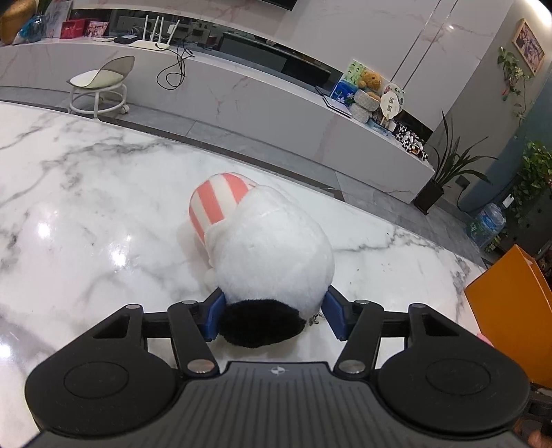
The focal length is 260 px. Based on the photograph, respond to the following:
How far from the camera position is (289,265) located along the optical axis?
12.1 centimetres

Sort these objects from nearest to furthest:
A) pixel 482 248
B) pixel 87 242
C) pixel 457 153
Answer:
pixel 87 242 < pixel 457 153 < pixel 482 248

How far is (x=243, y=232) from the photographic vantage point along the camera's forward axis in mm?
128

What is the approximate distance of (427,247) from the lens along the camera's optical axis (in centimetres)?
36.5

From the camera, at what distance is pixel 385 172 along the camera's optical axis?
4.596 ft

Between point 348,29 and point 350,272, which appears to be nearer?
point 350,272

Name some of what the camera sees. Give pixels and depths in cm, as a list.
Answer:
- panda plush [272, 248]: 12.3 cm
- marble bench [86, 192]: 17.6 cm

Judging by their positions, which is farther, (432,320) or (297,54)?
(297,54)

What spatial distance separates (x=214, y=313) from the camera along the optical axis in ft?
0.357

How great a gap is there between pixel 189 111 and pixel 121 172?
3.605 ft

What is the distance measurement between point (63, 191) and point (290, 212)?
0.645ft

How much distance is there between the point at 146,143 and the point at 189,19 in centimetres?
129.6

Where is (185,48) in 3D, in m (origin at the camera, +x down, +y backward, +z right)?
(-0.935, -1.019, -0.476)

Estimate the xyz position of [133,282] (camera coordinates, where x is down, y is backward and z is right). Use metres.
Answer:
(0.035, -0.151, -0.096)

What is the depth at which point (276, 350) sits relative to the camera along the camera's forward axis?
161 millimetres

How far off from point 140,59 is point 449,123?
1.910m

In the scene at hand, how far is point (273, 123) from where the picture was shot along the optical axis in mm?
1200

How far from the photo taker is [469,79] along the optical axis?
113.2 centimetres
